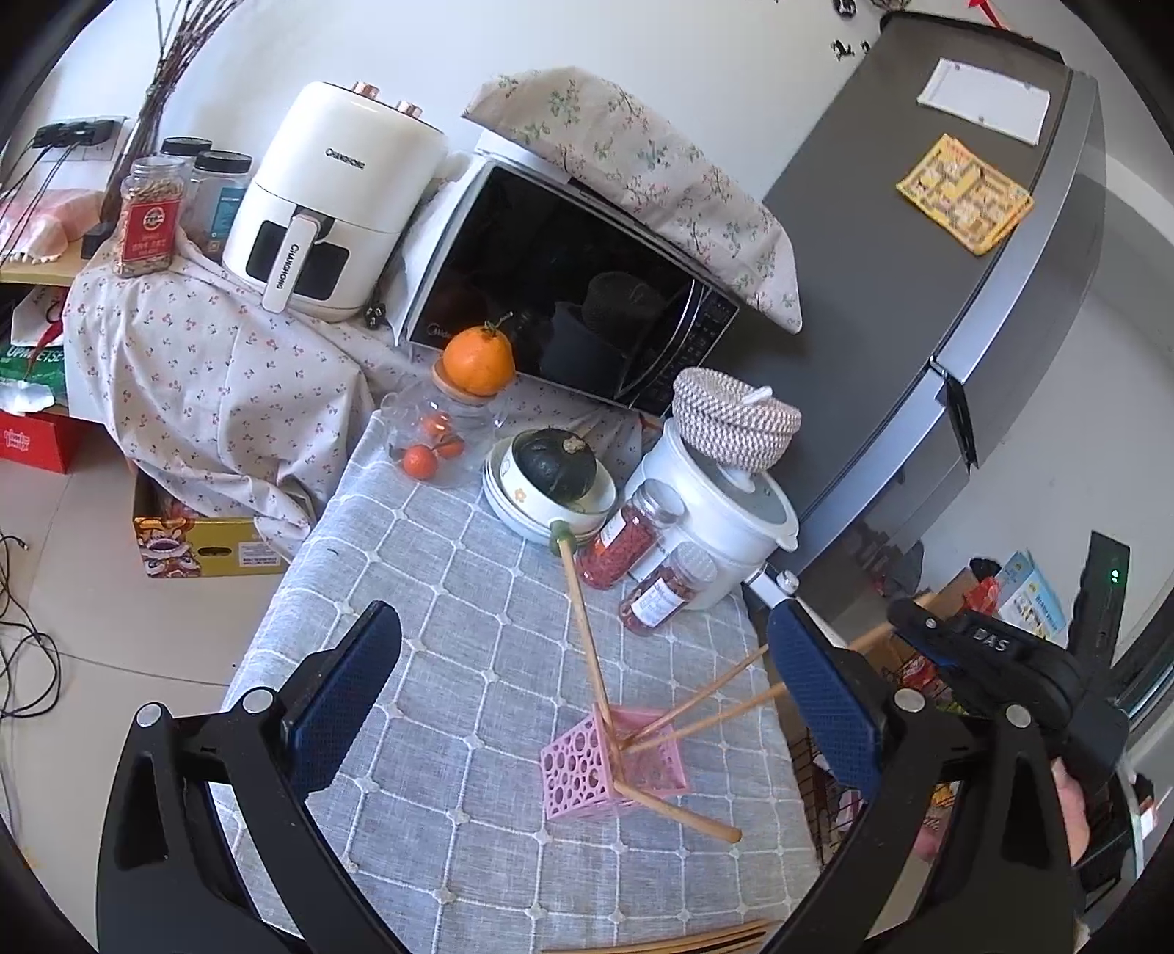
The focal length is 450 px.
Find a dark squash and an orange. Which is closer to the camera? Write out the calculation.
Dark squash: pixel (555, 470), depth ≈ 53.7 cm
Orange: pixel (478, 360), depth ≈ 45.7 cm
Compare the depths: 45.7 < 53.7
Closer: orange
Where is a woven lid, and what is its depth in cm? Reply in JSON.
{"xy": [737, 415], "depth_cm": 50.5}
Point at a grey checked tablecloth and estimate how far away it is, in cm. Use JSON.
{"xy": [441, 624], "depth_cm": 39.7}
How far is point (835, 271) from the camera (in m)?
0.705
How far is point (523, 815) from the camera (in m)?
0.289
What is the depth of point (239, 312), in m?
0.403
